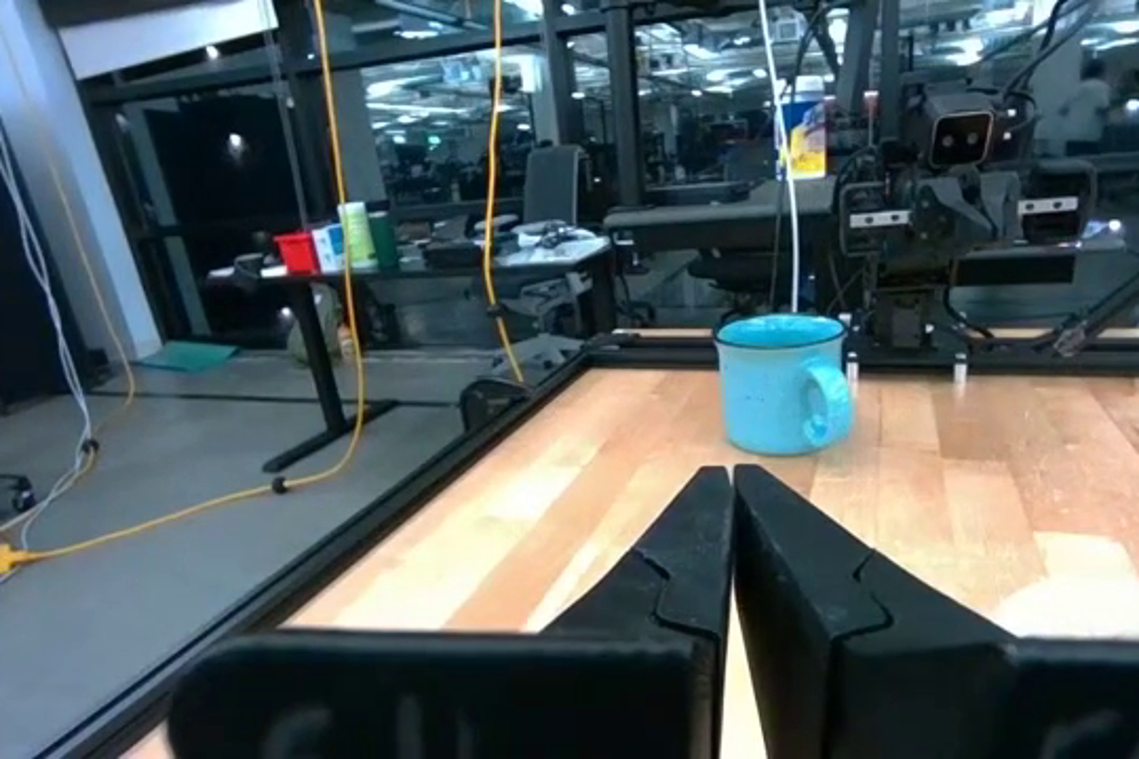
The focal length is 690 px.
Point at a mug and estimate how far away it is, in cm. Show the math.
Location: (783, 380)
Edges: (723, 391), (844, 378)
Size in pixels = √((844 - 723)² + (391 - 378)²) = 122 px
Physical size ≈ 9.7 cm
Depth = focal length · physical size / size in pixels = 690 · 9.7 / 122 = 54.9 cm
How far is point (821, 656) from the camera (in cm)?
6.5
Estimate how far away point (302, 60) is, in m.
3.473
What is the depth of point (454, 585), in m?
0.424
